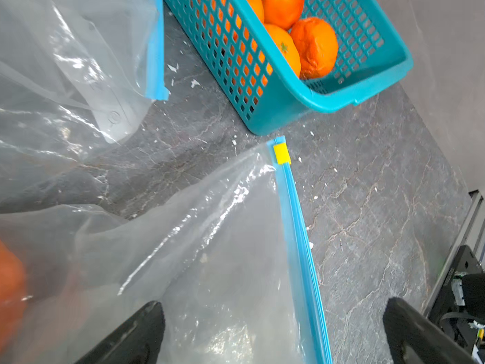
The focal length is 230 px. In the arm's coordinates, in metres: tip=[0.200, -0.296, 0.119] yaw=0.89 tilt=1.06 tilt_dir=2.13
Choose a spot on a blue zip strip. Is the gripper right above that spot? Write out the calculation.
Blue zip strip: pixel (157, 92)
Spot straight below the gripper: (206, 319)
Gap right in the image ≈ -0.069 m
Gap up in the image ≈ 0.133 m
Image right, in the arm's axes = (cos(yaw), sin(yaw)) = (cos(0.89), sin(0.89)) = (0.629, 0.777)
Image up, in the arm's axes = (-sin(yaw), cos(yaw)) = (-0.777, 0.629)
Move = gap right × image right + gap up × image up = -0.069 × (0.629, 0.777) + 0.133 × (-0.777, 0.629) = (-0.147, 0.030) m
New position = tip + move = (0.200, -0.296) + (-0.147, 0.030) = (0.053, -0.266) m
Length of the move = √((-0.147)² + 0.030²) = 0.150 m
Lined up (within 0.02 m)? 0.150 ≥ 0.02, so no
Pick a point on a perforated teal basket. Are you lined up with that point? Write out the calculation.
Perforated teal basket: pixel (269, 96)
Spot straight below the gripper: (206, 319)
Gap right in the image ≈ 0.012 m
Gap up in the image ≈ 0.157 m
Image right, in the arm's axes = (cos(yaw), sin(yaw)) = (cos(0.89), sin(0.89)) = (0.629, 0.777)
Image up, in the arm's axes = (-sin(yaw), cos(yaw)) = (-0.777, 0.629)
Move = gap right × image right + gap up × image up = 0.012 × (0.629, 0.777) + 0.157 × (-0.777, 0.629) = (-0.114, 0.108) m
New position = tip + move = (0.200, -0.296) + (-0.114, 0.108) = (0.086, -0.188) m
Length of the move = √((-0.114)² + 0.108²) = 0.157 m
Lined up (within 0.02 m)? 0.157 ≥ 0.02, so no
